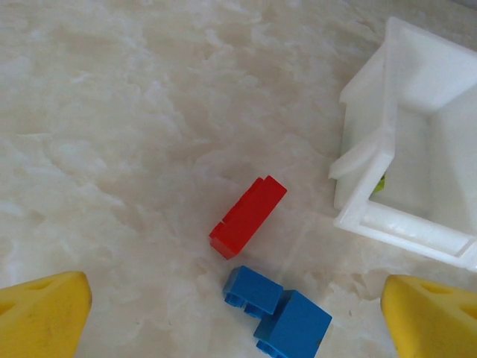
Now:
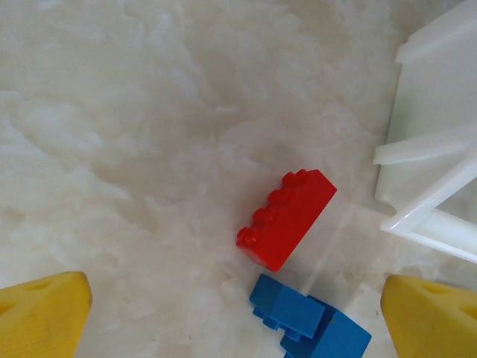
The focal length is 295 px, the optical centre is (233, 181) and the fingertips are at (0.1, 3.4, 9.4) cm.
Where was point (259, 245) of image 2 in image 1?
[223, 234]
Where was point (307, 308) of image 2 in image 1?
[267, 287]
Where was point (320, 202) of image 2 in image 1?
[272, 200]
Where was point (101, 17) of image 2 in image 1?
[111, 85]
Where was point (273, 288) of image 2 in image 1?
[237, 272]
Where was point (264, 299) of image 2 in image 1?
[231, 282]
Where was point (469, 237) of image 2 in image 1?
[414, 228]
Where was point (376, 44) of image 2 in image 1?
[321, 91]
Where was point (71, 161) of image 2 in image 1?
[82, 178]
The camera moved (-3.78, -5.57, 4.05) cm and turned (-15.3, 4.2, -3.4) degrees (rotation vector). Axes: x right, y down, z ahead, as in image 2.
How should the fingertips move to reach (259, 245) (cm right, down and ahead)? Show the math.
Match in image 1: (223, 234)
Lens distortion: small
With the camera's turn undone = (223, 234) rotated by (15.3, -4.2, 3.4) degrees = (201, 153)
Shift in y = 153 - 245 = -92 px
Pixels from centre = 153 - 181 = -28 px
Depth = (focal length * move down - pixels from centre * move ahead) / shift = (295 * (-5.57) - (-28) * 4.05) / (-92) = (-1643.15 - (-113.4)) / (-92) = -1529.75 / (-92) = 16.6 cm
Right of the camera = (x - centre x) * depth / focal length = (259 - 233) * 16.6 / 295 = 1.5 cm
Down from the camera = (y - centre y) * depth / focal length = (245 - 181) * 16.6 / 295 = 3.6 cm
Offset = (right, down, depth) - fingertips = (1.5, 3.6, 16.6) - (0.1, 3.4, 9.4) = (1.4, 0.2, 7.2) cm
Is that point where the fingertips would close? no
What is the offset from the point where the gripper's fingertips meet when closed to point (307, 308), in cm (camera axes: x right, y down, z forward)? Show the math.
Match in image 1: (267, 287)
Lens distortion: small
With the camera's turn undone = (267, 287) rotated by (15.3, -4.2, 3.4) degrees = (240, 205)
Shift in y = 205 - 308 = -103 px
Pixels from centre = 205 - 181 = 24 px
Depth = (focal length * move down - pixels from centre * move ahead) / shift = (295 * (-5.57) - 24 * 4.05) / (-103) = (-1643.15 - 97.2) / (-103) = -1740.35 / (-103) = 16.9 cm
Right of the camera = (x - centre x) * depth / focal length = (307 - 233) * 16.9 / 295 = 4.2 cm
Down from the camera = (y - centre y) * depth / focal length = (308 - 181) * 16.9 / 295 = 7.3 cm
Offset = (right, down, depth) - fingertips = (4.2, 7.3, 16.9) - (0.1, 3.4, 9.4) = (4.1, 3.9, 7.5) cm
Is that point where the fingertips would close? no
